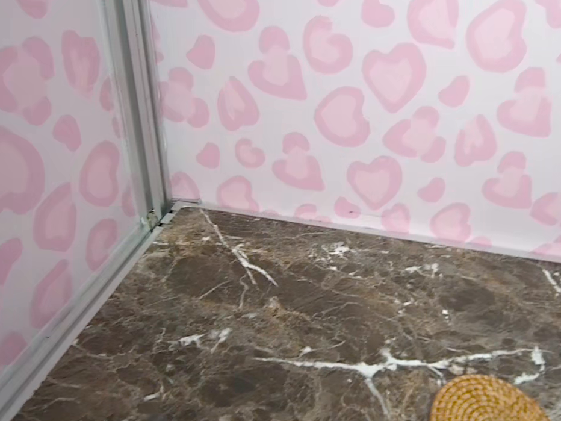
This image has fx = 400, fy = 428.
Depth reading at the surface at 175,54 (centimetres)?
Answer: roughly 51.2 centimetres
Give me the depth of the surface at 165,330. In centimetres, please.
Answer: roughly 40.1 centimetres
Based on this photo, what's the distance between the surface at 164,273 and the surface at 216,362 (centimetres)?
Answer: roughly 12.9 centimetres
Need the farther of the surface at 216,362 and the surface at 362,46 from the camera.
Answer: the surface at 362,46
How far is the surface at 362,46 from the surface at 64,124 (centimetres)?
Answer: roughly 31.4 centimetres
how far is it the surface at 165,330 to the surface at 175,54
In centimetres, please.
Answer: roughly 29.6 centimetres
